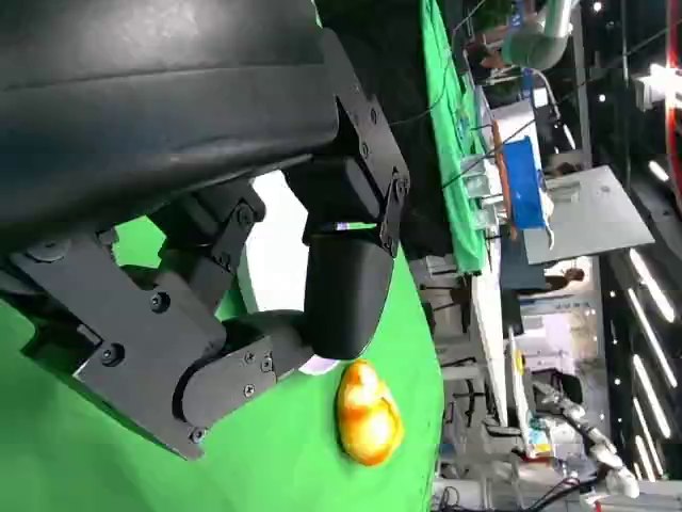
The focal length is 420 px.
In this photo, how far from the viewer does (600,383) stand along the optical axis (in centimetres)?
466.9

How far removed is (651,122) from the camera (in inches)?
224.61

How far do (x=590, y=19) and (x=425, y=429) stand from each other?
22.024 ft

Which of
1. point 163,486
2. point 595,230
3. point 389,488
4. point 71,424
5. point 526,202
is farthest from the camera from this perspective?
point 595,230

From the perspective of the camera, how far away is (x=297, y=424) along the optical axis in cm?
34.9

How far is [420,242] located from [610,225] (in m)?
0.71

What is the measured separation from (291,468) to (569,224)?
1381mm

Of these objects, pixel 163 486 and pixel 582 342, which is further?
pixel 582 342

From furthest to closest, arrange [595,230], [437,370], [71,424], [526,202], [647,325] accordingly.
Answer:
[647,325], [595,230], [526,202], [437,370], [71,424]

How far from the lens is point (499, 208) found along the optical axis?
1.23 m

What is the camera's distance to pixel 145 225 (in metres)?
0.24

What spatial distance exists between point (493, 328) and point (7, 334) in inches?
59.16

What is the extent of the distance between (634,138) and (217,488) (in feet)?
23.61

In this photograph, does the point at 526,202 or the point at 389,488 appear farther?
the point at 526,202

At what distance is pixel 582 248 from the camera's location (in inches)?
52.06

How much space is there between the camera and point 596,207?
1.44m

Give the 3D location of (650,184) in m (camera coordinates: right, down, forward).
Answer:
(4.341, -1.056, 5.932)

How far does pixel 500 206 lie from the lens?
4.040 ft

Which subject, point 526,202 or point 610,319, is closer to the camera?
point 526,202

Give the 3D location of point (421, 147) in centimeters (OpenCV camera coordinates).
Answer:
(17.3, -25.5, 97.2)

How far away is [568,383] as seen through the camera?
4.15 m

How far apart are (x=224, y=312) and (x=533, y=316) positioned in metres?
5.08

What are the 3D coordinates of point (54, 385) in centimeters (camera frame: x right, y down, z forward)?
(-12.6, 5.6, 18.0)
